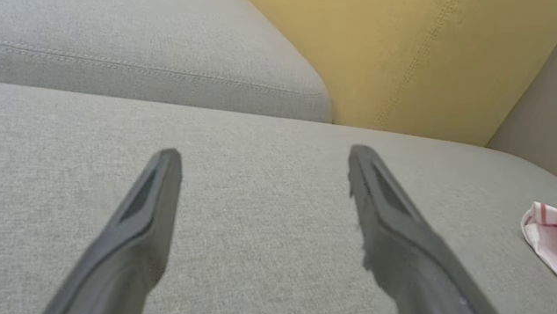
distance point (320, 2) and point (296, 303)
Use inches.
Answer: Approximately 27.4in.
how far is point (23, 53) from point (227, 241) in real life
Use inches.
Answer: Approximately 14.1in.
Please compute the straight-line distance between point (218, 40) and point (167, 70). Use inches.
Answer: Estimated: 4.6in.
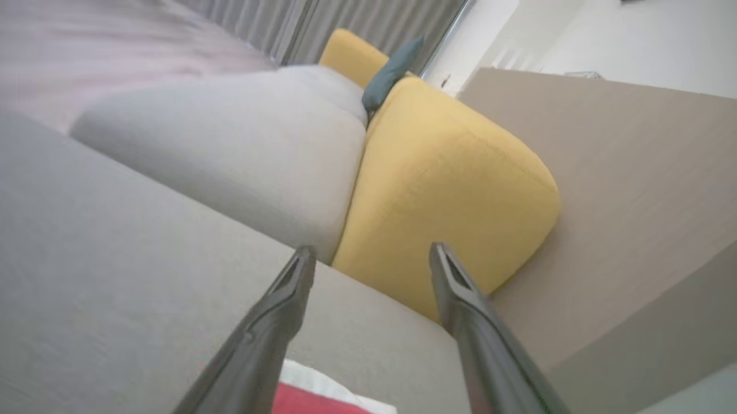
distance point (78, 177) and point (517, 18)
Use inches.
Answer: Approximately 72.7in.
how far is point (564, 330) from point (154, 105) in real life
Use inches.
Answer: Approximately 34.3in.
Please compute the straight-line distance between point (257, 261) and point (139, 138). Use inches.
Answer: Estimated: 14.7in.
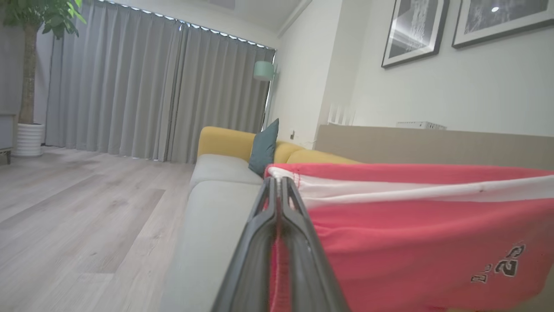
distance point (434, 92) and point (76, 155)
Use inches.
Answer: Approximately 147.9in.
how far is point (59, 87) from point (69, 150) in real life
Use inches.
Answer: Approximately 33.8in.
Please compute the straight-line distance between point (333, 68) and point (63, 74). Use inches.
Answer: Estimated: 138.9in.
